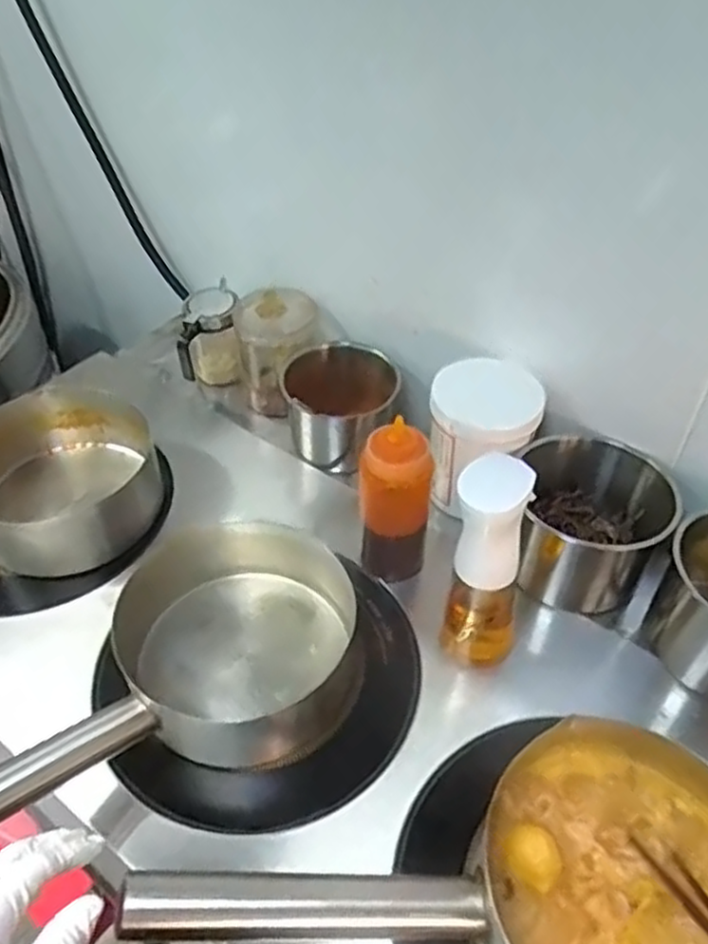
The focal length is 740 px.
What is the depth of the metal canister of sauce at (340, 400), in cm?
87.7
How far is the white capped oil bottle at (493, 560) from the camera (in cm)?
63.0
